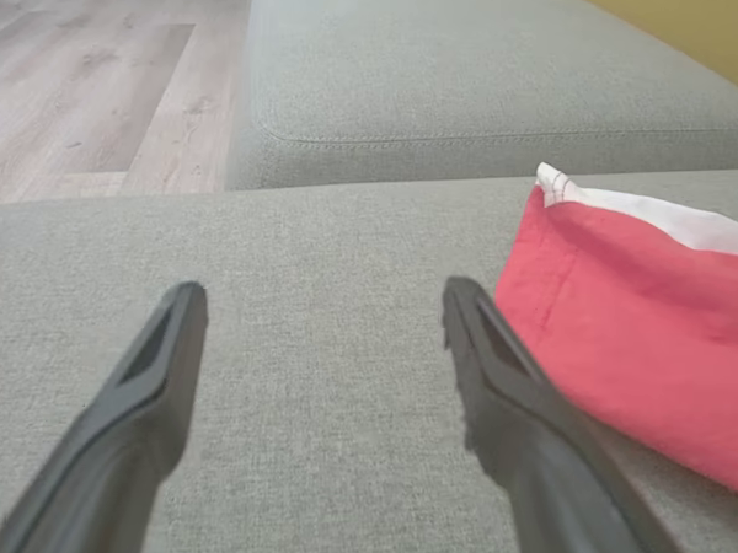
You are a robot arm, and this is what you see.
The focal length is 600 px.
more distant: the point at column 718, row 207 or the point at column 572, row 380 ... The point at column 718, row 207.
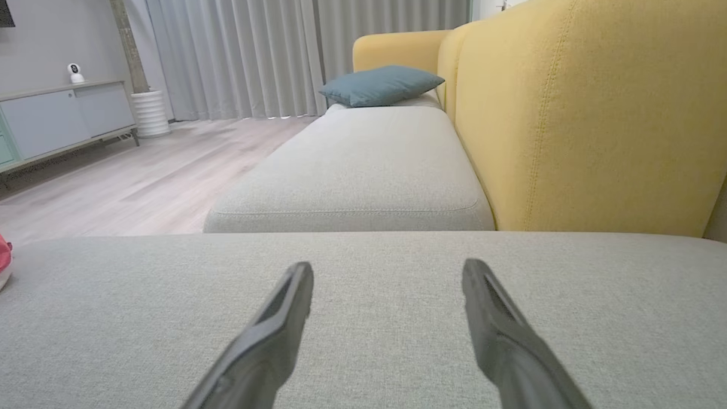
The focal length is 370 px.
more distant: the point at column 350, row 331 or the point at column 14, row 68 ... The point at column 14, row 68.
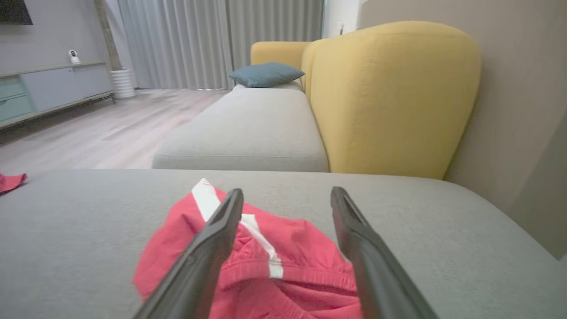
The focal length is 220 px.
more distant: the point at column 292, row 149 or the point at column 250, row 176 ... The point at column 292, row 149.
